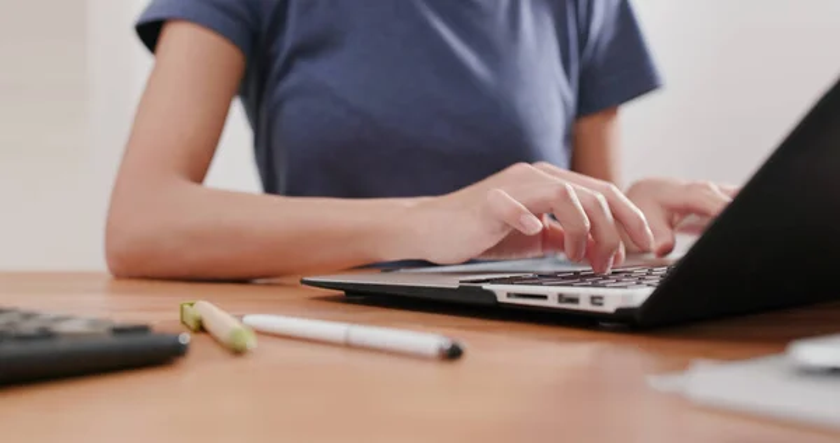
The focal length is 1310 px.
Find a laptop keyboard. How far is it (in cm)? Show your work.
Position in the image: (588, 279)
Edge pixels: (462, 282), (669, 271)
Size in the image = √((669 − 462)² + (282 − 271)²) = 207 px
Real size ≈ 13.3 cm
Distance from the camera = focal length × real size / size in the image = 1310 × 13.3 / 207 = 84.2 cm
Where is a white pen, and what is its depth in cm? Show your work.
Position in the image: (357, 337)
Edge pixels: (242, 320), (461, 351)
Size in the image = √((461 − 242)² + (351 − 320)²) = 221 px
Real size ≈ 11.7 cm
Distance from the camera = focal length × real size / size in the image = 1310 × 11.7 / 221 = 69.4 cm
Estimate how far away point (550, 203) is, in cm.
90.1
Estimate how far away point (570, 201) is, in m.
0.896
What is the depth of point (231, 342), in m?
0.687
